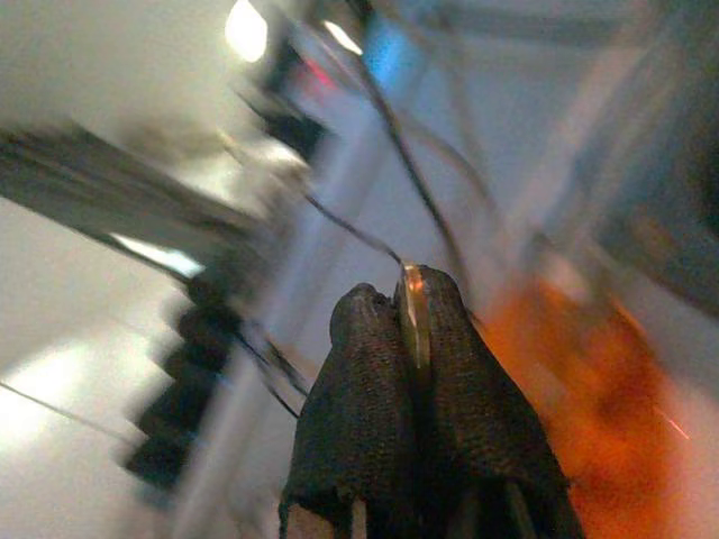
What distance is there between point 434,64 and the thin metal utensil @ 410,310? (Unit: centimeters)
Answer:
38.5
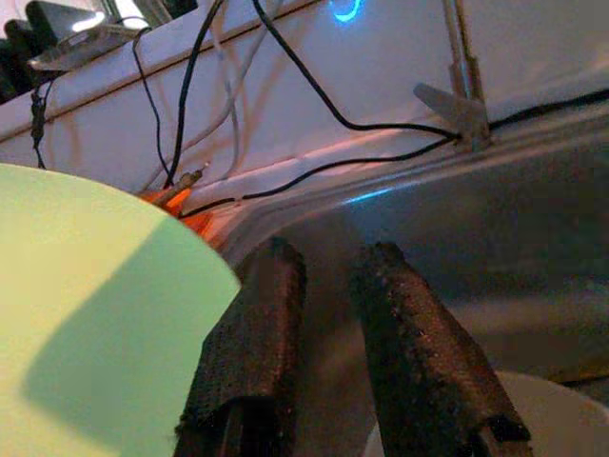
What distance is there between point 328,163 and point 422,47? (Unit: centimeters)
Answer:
16.9
